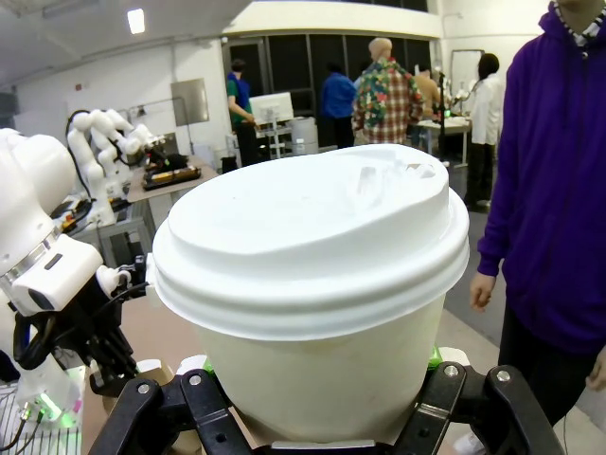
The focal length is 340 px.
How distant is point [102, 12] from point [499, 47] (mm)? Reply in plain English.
A straight line from point [499, 47] to point [102, 12] would be 6278 mm long.

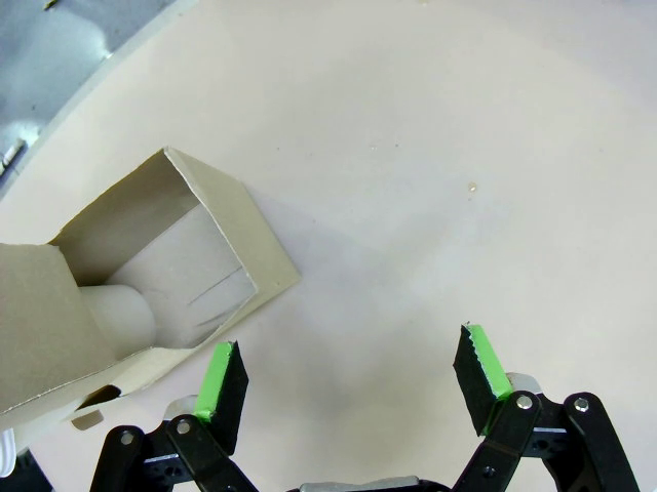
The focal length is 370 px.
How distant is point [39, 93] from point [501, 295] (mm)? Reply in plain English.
A straight line from point [501, 295] to point [39, 93] would be 2228 mm long.

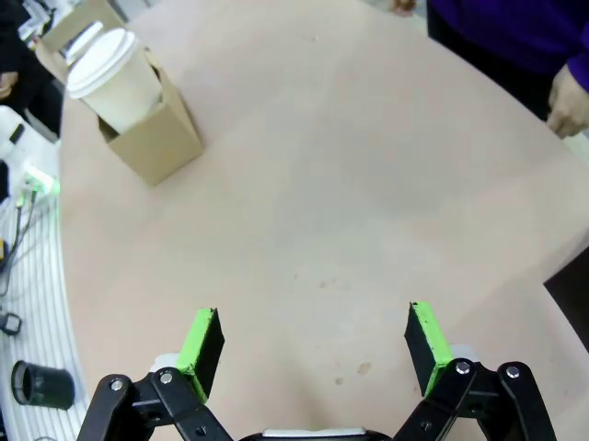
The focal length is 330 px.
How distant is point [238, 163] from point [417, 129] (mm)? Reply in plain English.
A straight line from point [417, 129] to point [238, 163] would be 202 mm long.

